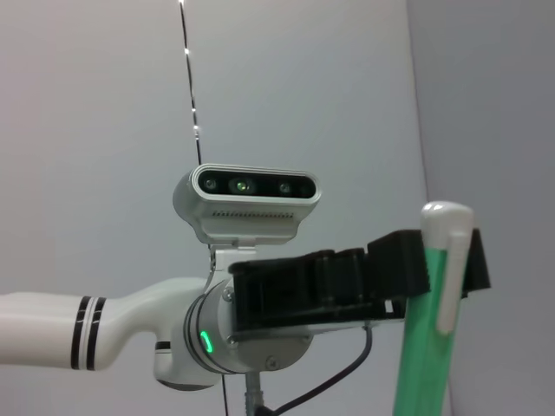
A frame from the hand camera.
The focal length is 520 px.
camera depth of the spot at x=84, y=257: 74.3 cm
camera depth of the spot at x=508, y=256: 65.5 cm
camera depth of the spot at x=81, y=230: 74.2 cm
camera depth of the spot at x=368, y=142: 84.3 cm
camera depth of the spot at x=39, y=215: 72.8 cm
